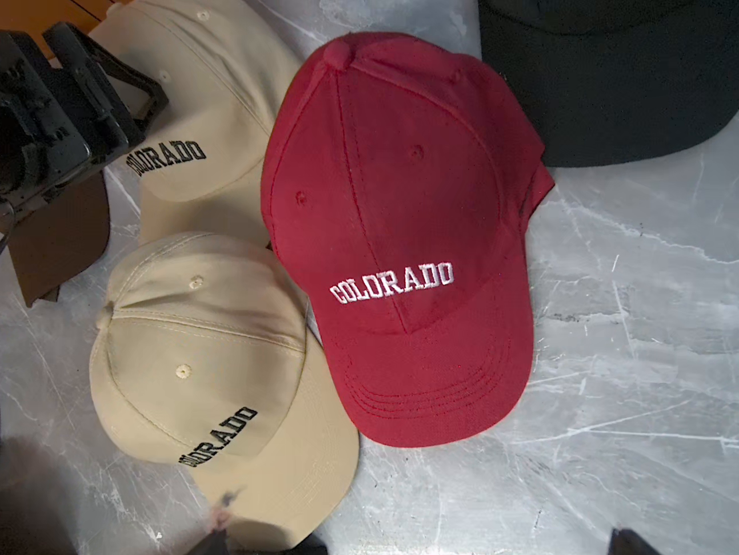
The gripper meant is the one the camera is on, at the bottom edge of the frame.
How much should the hand move in the plane normal to the approach direction to point right at the red cap located at column 399, row 236 (inches)?
Answer: 0.5 left, then 1.5 up
In gripper-forward terms, how far away is the red cap located at column 399, row 236 from the tips (inches)?
Answer: 6.1
